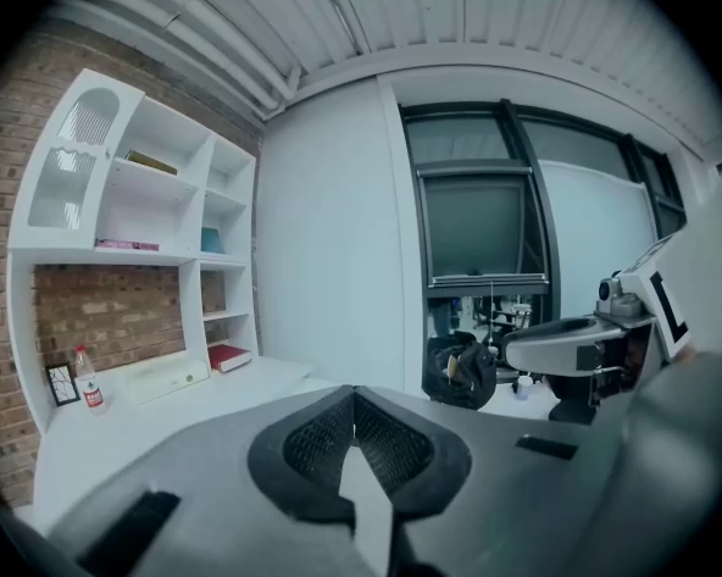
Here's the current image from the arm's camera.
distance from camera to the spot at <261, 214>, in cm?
125.8 cm

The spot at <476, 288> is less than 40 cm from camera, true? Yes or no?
no

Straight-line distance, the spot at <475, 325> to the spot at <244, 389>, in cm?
142.3 cm

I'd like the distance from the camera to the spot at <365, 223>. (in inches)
40.2 in

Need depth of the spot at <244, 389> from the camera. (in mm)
543 mm

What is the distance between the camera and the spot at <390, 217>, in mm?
982 mm

